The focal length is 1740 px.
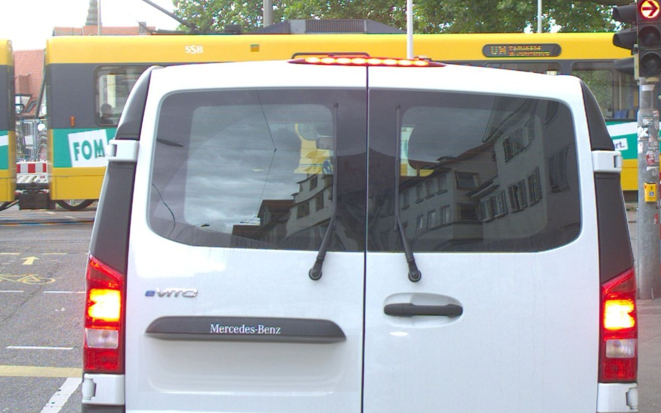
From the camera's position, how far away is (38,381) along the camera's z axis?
11.7 metres

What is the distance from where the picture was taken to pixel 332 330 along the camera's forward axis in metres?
5.44

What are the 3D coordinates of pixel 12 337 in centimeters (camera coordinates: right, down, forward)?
(-258, 105, 1412)

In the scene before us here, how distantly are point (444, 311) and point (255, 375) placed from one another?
0.63m

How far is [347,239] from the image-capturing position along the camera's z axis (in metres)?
5.45

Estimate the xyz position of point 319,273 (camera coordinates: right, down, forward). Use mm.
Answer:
(-36, 206, 5436)

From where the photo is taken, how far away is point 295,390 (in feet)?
17.8

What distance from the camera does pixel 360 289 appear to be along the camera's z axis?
17.8ft

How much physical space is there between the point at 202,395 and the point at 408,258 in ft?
2.53

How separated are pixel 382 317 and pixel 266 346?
37 centimetres

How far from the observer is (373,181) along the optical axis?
17.9 ft

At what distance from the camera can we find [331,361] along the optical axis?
542cm

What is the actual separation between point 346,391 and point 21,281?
14443 mm

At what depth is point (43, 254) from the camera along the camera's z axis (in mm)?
23713

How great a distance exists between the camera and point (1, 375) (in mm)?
11832

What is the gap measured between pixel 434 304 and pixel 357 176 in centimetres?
46

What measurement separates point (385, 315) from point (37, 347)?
27.8ft

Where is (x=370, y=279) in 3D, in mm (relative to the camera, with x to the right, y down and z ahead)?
(126, 224, 5424)
